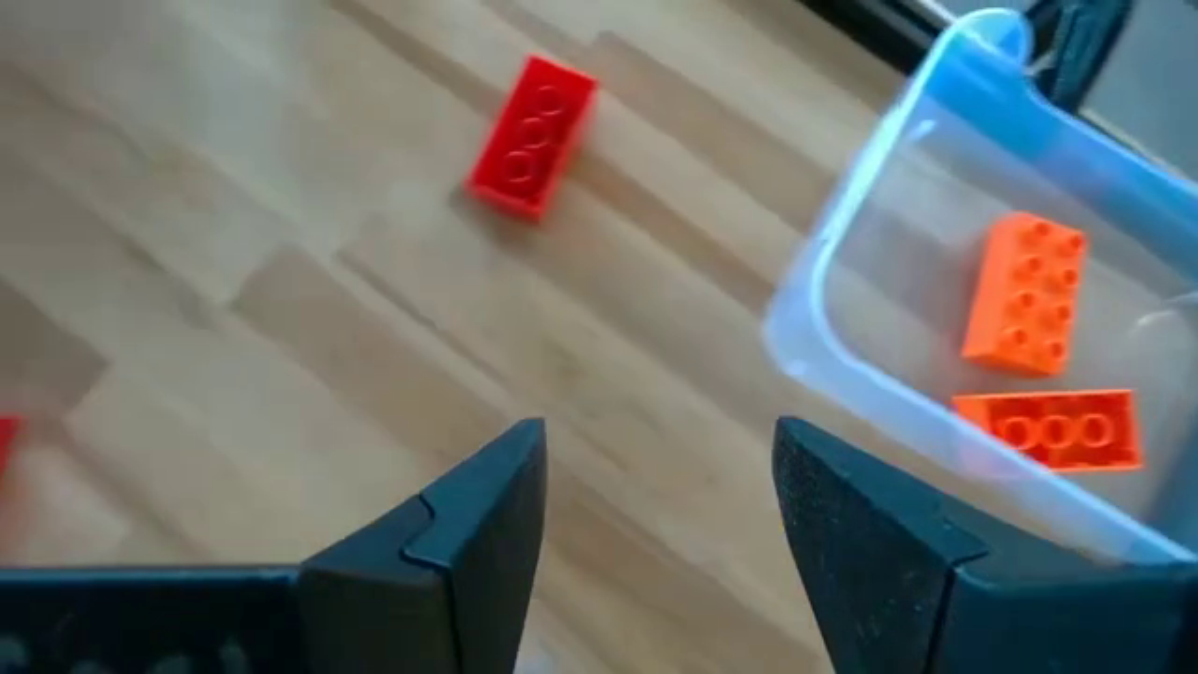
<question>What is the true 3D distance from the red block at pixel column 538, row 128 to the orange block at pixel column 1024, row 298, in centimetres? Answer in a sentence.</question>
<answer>As the crow flies, the red block at pixel column 538, row 128 to the orange block at pixel column 1024, row 298 is 21.7 centimetres.</answer>
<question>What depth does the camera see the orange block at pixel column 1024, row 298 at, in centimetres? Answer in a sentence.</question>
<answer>Measured from the camera, the orange block at pixel column 1024, row 298 is 25.3 centimetres away.</answer>
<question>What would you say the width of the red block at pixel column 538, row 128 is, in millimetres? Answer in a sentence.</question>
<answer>The true width of the red block at pixel column 538, row 128 is 34 millimetres.</answer>
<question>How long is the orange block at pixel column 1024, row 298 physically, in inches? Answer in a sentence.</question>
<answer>Physically, the orange block at pixel column 1024, row 298 is about 2.6 inches in length.</answer>
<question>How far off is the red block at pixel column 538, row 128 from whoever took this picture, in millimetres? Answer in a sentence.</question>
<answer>The estimated depth of the red block at pixel column 538, row 128 from the camera is 253 millimetres.</answer>
